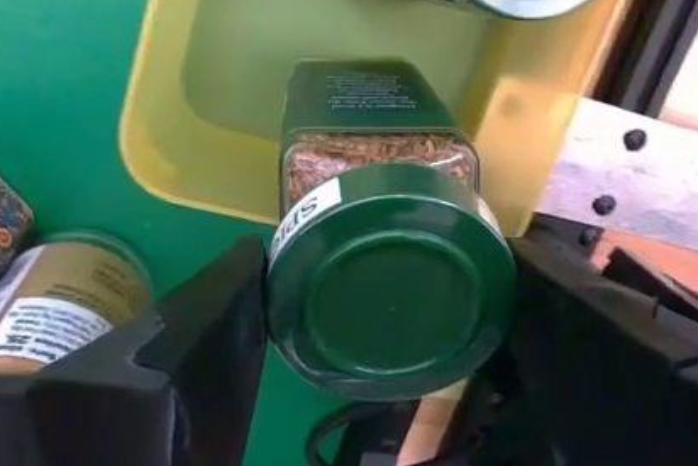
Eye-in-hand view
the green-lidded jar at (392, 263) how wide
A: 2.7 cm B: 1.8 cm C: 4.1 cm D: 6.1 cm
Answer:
C
